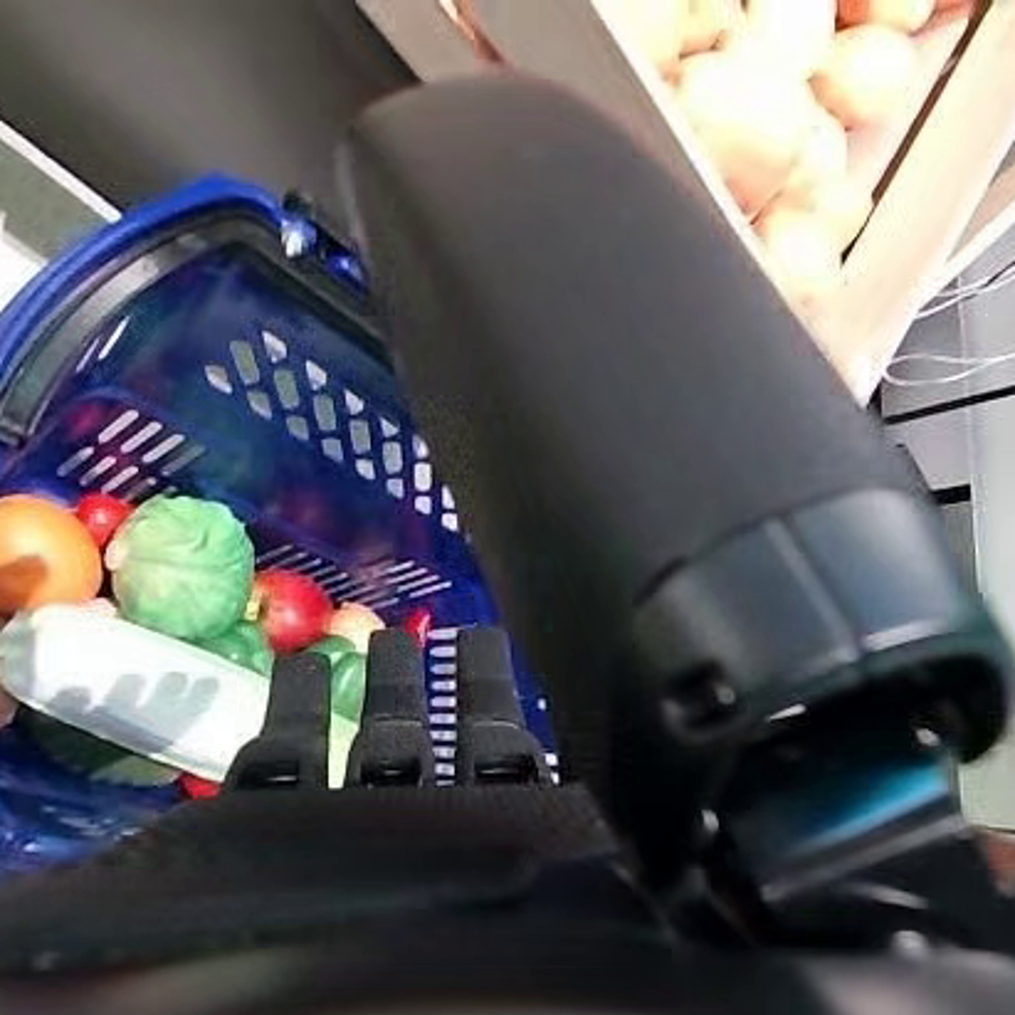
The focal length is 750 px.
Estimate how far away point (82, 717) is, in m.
0.452
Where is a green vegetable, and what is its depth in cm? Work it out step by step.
Location: (181, 561)
Endpoints: (180, 497), (180, 635)
Apparent size = 635 - 497 = 138 px
Real size ≈ 9.6 cm
Distance from the camera = focal length × real size / apparent size = 750 × 9.6 / 138 = 52.2 cm
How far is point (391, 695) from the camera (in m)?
0.139
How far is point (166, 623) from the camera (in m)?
0.503
